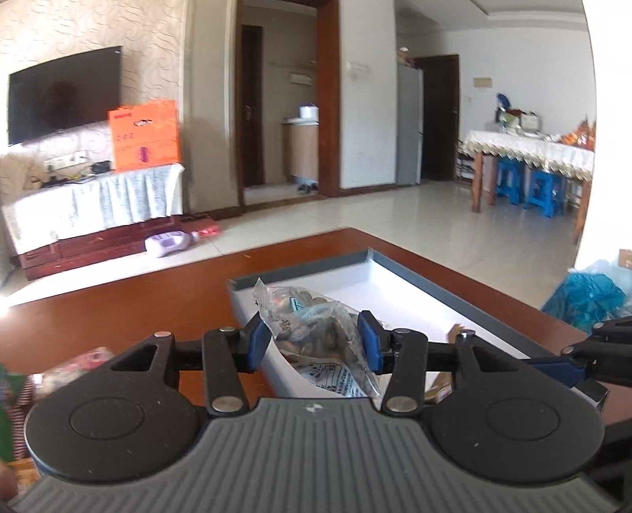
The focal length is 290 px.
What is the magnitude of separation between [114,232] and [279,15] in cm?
317.6

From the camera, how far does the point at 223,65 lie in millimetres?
1773

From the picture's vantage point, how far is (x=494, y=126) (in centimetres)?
300.9

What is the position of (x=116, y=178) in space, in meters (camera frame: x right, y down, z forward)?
(-1.110, -0.380, 1.324)

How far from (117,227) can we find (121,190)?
225 millimetres

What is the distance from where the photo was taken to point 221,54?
1.727 meters

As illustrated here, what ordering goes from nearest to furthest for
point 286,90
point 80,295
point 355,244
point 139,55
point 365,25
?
point 80,295 → point 355,244 → point 139,55 → point 365,25 → point 286,90

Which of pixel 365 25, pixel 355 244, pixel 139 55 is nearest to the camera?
pixel 355 244

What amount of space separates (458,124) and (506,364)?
4.406 metres

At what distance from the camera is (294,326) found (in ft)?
0.403

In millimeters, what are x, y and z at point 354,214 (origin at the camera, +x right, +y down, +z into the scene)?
(299, -239, 2205)

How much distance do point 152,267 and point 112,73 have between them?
1.337m

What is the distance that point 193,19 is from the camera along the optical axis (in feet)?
4.935

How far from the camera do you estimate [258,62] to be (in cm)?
294.5

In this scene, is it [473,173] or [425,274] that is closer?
[425,274]

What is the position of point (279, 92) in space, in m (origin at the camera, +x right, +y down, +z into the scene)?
(-0.433, -1.884, 3.213)

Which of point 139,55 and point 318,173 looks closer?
point 139,55

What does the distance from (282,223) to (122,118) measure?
1272 millimetres

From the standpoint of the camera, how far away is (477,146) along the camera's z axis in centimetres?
206.3

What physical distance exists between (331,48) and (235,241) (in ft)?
6.431

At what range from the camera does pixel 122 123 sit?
1249mm

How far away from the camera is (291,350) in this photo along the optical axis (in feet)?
0.401

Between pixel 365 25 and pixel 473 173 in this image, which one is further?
pixel 473 173
